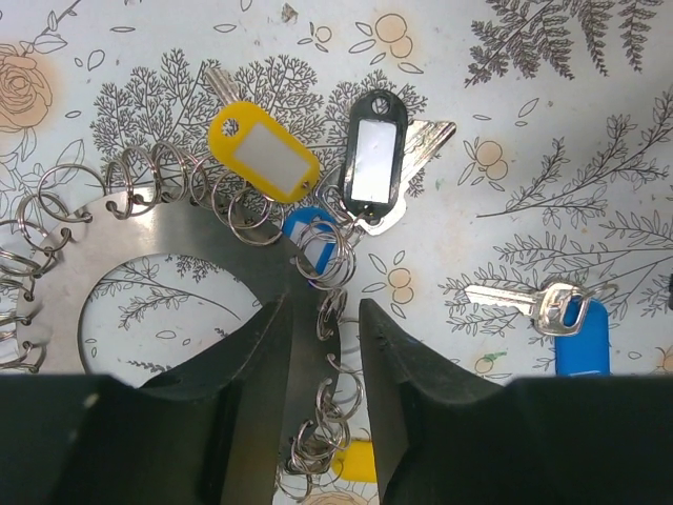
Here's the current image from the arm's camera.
If something is placed just right of the yellow key at <263, 153> in the picture, is it on the side of the yellow key at <263, 153> that faces the blue key at <583, 355>?
Answer:
yes
To carry something from the yellow key at <263, 153> over to the blue key at <583, 355>, which direction in the camera image does the arm travel, right or left?
Answer:
right
